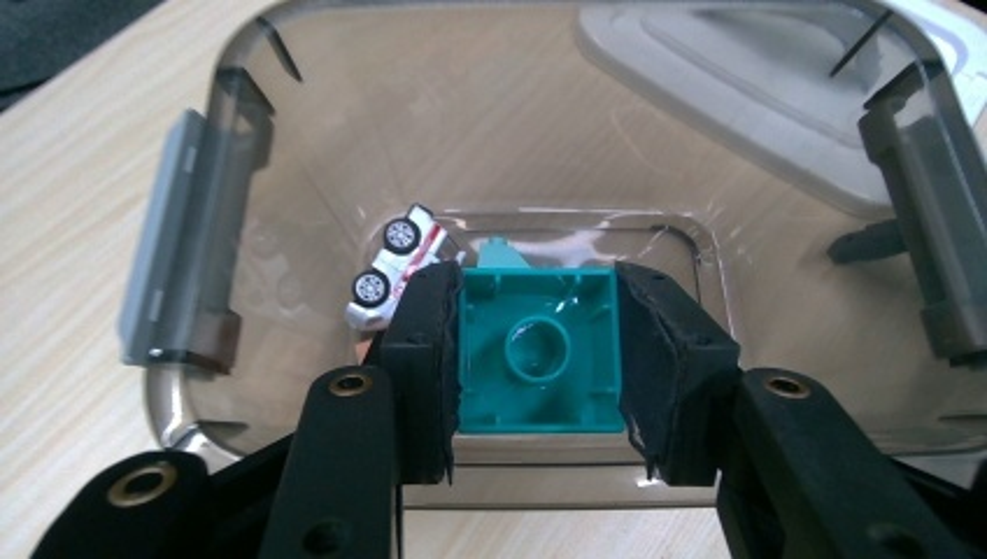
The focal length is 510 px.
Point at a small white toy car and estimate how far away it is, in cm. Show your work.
Location: (420, 245)
Edges: (345, 312), (441, 227)
Span in the image = √((441 - 345)² + (312 - 227)²) = 128 px
Real span ≈ 5.8 cm
Depth = focal length · real span / span in the image = 510 · 5.8 / 128 = 23.1 cm
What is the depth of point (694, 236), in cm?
28.3
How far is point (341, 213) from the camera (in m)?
0.28
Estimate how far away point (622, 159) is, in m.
0.30
